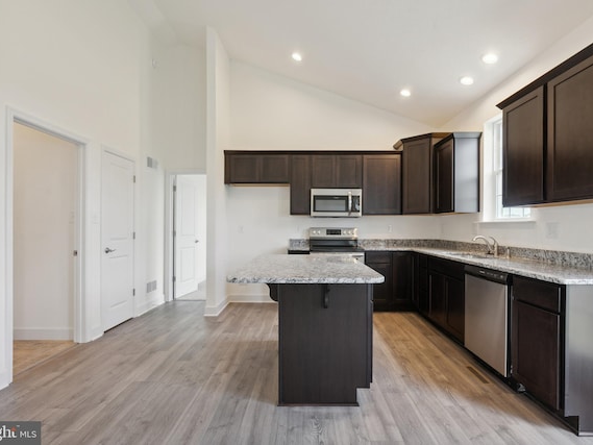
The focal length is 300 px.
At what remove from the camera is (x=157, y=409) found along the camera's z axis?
2.07m

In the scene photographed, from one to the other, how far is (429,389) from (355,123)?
13.3 ft

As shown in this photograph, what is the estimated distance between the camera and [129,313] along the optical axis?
4.07 meters

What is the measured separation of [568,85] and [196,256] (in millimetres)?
5737

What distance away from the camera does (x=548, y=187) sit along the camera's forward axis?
222 centimetres

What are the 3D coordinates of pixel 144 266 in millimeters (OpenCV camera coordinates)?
(-2227, 640, 4462)

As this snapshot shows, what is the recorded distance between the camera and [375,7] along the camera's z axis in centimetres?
286

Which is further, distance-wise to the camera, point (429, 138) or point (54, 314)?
point (429, 138)

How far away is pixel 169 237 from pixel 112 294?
4.99 ft

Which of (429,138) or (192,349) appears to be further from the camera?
(429,138)

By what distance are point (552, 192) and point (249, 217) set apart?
12.9ft

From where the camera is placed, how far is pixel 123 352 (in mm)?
3022

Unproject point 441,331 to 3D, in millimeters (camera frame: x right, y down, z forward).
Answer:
(1721, 1300, 3552)

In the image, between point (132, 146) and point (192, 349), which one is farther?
point (132, 146)

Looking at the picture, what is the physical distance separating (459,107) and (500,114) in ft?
2.98

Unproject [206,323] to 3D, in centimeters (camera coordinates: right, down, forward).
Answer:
(-116, 131, 393)

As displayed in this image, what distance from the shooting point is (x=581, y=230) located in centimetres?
230

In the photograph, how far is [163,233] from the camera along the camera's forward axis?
5.06 m

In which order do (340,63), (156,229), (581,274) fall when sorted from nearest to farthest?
1. (581,274)
2. (340,63)
3. (156,229)

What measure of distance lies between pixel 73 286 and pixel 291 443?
9.58ft

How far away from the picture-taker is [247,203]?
16.6 feet

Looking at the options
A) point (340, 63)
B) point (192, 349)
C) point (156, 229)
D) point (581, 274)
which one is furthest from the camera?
point (156, 229)

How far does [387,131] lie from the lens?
5038 mm
